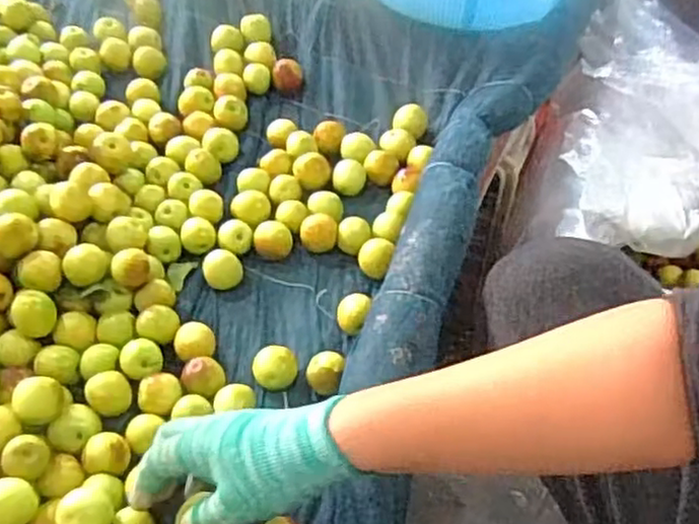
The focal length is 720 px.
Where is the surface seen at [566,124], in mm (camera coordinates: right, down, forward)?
(251, -158, 843)

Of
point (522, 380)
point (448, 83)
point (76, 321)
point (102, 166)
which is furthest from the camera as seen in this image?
point (448, 83)

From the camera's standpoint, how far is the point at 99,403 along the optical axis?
53.6 cm

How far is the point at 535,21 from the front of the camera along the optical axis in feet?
2.527

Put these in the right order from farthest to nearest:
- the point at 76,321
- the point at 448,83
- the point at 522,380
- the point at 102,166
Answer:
the point at 448,83
the point at 102,166
the point at 76,321
the point at 522,380

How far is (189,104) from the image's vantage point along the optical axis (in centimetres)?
77.3

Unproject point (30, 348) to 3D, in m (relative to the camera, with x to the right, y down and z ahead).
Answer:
(-0.255, 0.070, 0.572)

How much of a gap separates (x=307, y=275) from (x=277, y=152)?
143mm

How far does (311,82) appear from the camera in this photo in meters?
0.794

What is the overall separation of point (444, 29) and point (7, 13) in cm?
49.6

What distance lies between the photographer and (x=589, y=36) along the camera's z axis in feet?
2.990

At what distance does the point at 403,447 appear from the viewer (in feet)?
1.297

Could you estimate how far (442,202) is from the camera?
610 millimetres

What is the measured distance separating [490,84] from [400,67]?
0.386 ft

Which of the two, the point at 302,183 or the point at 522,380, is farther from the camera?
the point at 302,183

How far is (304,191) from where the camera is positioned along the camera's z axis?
70.5 centimetres

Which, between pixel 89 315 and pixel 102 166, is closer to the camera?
pixel 89 315

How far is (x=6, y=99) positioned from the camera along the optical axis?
0.678 meters

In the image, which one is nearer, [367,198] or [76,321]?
[76,321]

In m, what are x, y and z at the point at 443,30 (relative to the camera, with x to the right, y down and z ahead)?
(0.100, -0.244, 0.782)

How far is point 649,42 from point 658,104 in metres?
0.106

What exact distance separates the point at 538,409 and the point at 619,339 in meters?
0.056

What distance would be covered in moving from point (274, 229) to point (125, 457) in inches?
9.55
